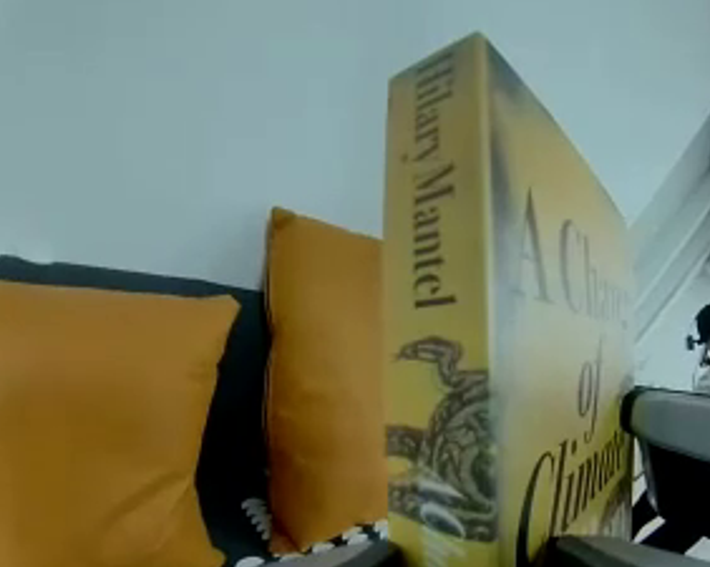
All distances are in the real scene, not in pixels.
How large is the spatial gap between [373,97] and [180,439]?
53.7cm

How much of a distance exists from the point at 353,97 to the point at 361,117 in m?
0.034

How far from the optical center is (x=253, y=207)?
23.06 inches

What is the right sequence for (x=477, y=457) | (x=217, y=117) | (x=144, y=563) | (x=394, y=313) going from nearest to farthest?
1. (x=477, y=457)
2. (x=394, y=313)
3. (x=144, y=563)
4. (x=217, y=117)

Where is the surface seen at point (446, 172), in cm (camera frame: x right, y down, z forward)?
(2.3, -3.0, 10.0)

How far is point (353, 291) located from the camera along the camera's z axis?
0.592m

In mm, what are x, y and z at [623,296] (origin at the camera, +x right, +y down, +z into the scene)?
(125, 2, 151)

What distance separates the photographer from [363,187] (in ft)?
2.206

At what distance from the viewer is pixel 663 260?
8.380 ft

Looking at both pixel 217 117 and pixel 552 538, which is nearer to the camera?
pixel 552 538

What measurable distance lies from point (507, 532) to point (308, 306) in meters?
0.493

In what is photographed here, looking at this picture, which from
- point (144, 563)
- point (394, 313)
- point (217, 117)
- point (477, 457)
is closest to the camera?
point (477, 457)

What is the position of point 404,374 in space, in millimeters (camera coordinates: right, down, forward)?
(12, 24, 98)

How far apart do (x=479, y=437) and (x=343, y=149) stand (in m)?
0.592

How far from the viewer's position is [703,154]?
6.727ft

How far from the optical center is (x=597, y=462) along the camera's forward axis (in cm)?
11.0

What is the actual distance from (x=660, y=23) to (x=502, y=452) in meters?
1.384

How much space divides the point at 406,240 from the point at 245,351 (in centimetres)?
52.6

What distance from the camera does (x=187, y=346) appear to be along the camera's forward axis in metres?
0.415

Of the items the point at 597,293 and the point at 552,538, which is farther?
the point at 597,293

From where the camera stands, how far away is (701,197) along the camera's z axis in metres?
2.323

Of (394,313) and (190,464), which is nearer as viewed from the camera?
(394,313)

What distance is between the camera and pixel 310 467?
520 mm
